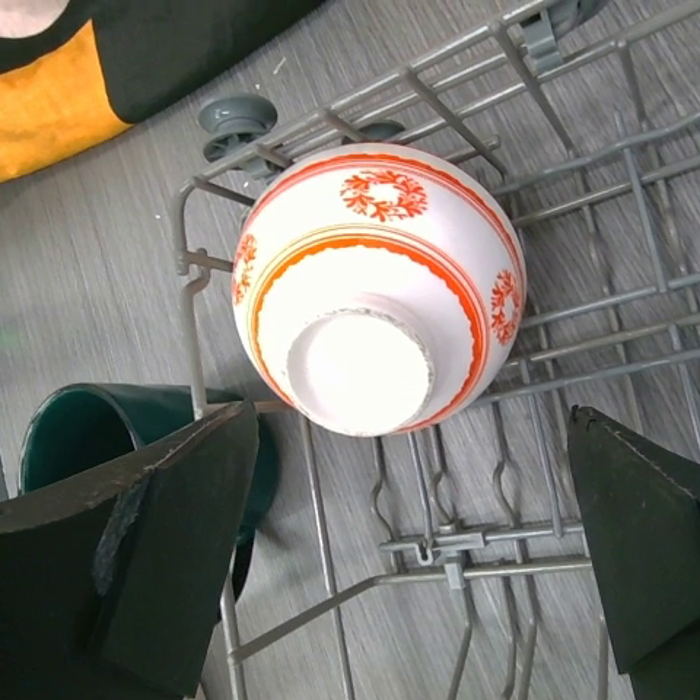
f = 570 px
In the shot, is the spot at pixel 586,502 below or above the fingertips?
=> below
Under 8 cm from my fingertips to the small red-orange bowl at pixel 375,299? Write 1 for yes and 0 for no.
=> 1
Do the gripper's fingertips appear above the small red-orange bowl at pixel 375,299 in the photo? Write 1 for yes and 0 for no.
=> 0
